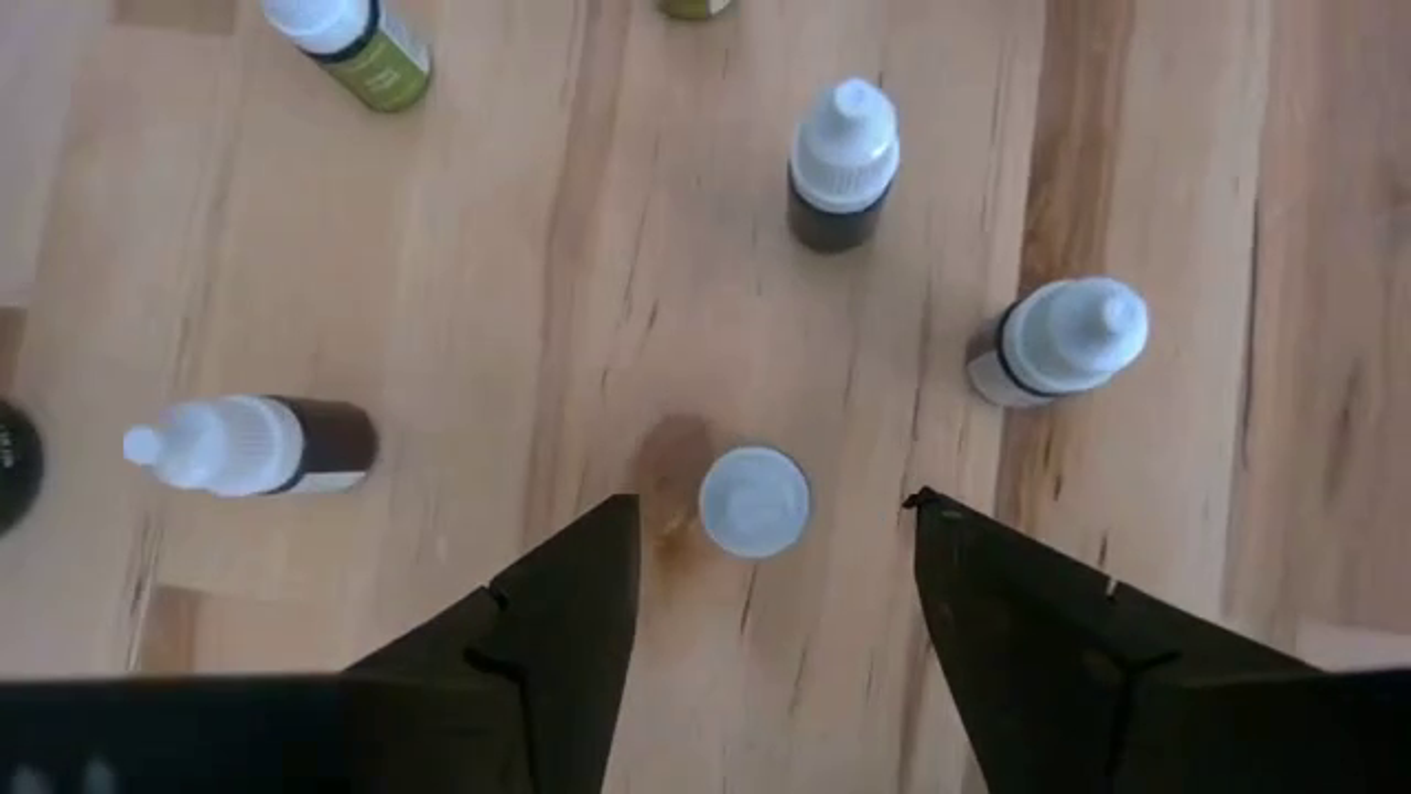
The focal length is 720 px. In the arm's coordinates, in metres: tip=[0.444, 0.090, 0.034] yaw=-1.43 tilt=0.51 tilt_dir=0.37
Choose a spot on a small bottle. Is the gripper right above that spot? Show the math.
Small bottle: pixel (243, 444)
Going straight down, the gripper lands at: (786, 519)
Gap right in the image ≈ -0.089 m
Gap up in the image ≈ 0.013 m
Image right, in the arm's axes = (cos(yaw), sin(yaw)) = (cos(-1.43), sin(-1.43)) = (0.140, -0.990)
Image up, in the arm's axes = (-sin(yaw), cos(yaw)) = (0.990, 0.140)
Move = gap right × image right + gap up × image up = -0.089 × (0.140, -0.990) + 0.013 × (0.990, 0.140) = (0.000, 0.090) m
Target = tip + move = (0.444, 0.090) + (0.000, 0.090) = (0.444, 0.180) m
Distance to move = √(0.000² + 0.090²) = 0.090 m
Lined up (within 0.02 m)? 0.090 ≥ 0.02, so no
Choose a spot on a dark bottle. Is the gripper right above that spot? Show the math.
Dark bottle: pixel (845, 157)
Going straight down, the gripper lands at: (786, 519)
Gap right in the image ≈ 0.010 m
Gap up in the image ≈ 0.055 m
Image right, in the arm's axes = (cos(yaw), sin(yaw)) = (cos(-1.43), sin(-1.43)) = (0.140, -0.990)
Image up, in the arm's axes = (-sin(yaw), cos(yaw)) = (0.990, 0.140)
Move = gap right × image right + gap up × image up = 0.010 × (0.140, -0.990) + 0.055 × (0.990, 0.140) = (0.056, -0.002) m
Target = tip + move = (0.444, 0.090) + (0.056, -0.002) = (0.500, 0.088) m
Distance to move = √(0.056² + (-0.002)²) = 0.056 m
Lined up (within 0.02 m)? 0.056 ≥ 0.02, so no
